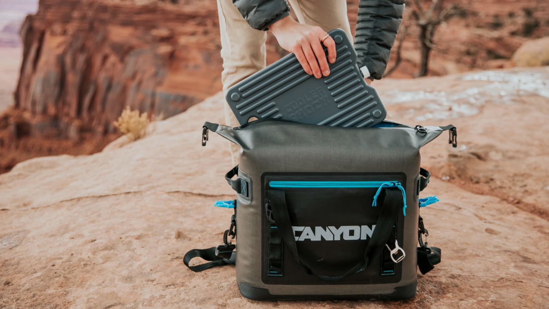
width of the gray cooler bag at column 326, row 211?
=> That'd be about 35.8 centimetres.
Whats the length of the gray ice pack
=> About 33.9 centimetres, I think.
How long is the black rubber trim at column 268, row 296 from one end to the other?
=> Approximately 37.6 centimetres.
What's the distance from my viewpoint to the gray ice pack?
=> It's 115.3 centimetres away.
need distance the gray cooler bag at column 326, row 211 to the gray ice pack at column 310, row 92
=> About 28.1 centimetres apart.
